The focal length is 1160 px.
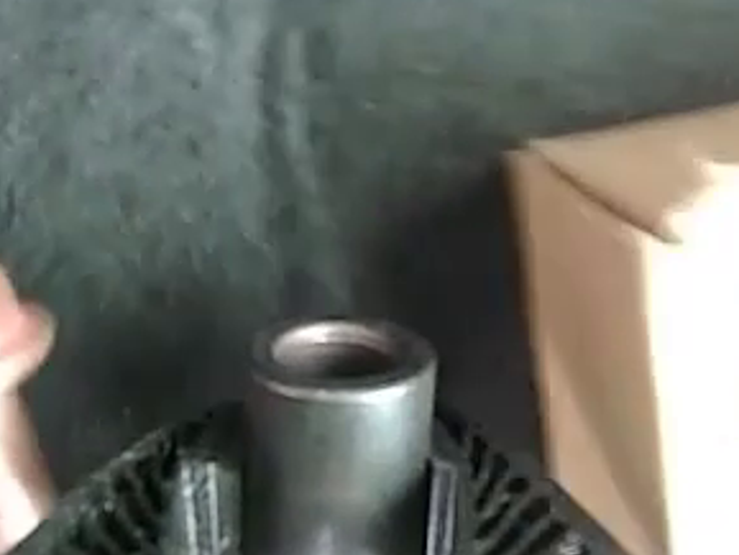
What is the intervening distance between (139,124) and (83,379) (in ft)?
0.12

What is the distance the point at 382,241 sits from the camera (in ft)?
0.54

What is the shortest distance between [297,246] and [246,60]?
0.087 ft

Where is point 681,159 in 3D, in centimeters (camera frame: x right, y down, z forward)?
(4.3, -1.6, 15.9)

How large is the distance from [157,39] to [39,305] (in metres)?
0.04

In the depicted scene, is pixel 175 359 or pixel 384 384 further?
pixel 175 359

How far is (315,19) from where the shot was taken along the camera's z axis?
5.99 inches

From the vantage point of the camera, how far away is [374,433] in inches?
4.58

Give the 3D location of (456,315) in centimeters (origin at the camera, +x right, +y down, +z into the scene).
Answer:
(1.3, 0.6, 17.2)

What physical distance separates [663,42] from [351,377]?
76 millimetres

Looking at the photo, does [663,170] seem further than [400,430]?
Yes

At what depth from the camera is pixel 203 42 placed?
148 millimetres

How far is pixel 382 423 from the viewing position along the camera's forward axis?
0.382 feet

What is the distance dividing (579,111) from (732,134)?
22 millimetres

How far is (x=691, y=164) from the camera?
0.513 ft

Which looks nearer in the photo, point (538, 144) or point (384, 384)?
point (384, 384)

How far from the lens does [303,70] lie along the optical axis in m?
0.15

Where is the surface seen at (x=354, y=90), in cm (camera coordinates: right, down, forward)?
(-0.2, -2.5, 15.6)

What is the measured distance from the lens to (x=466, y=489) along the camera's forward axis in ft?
0.39

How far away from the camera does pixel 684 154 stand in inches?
6.33

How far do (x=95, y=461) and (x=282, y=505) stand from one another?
1.88 inches
